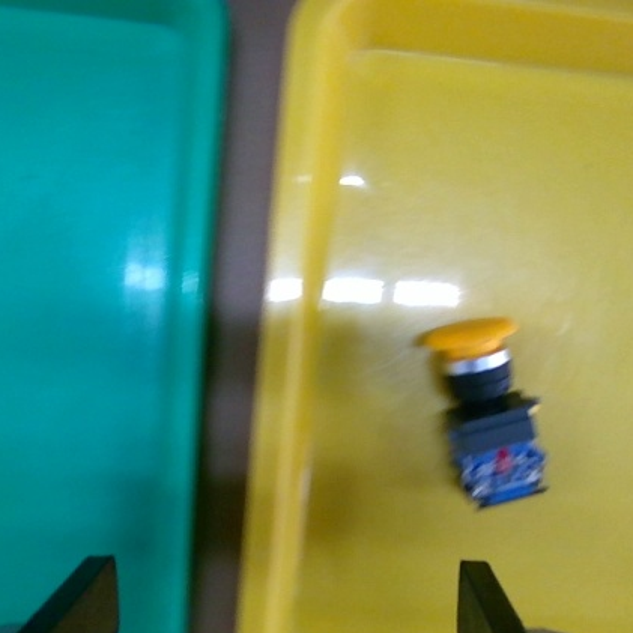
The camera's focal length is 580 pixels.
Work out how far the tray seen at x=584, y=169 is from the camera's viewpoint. That's 10.5 inches.
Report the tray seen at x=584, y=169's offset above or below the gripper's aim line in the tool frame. Should be 5.4 inches up.
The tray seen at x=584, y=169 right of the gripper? Yes
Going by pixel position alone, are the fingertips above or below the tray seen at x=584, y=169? In the 2D image, the fingertips are below the tray seen at x=584, y=169.
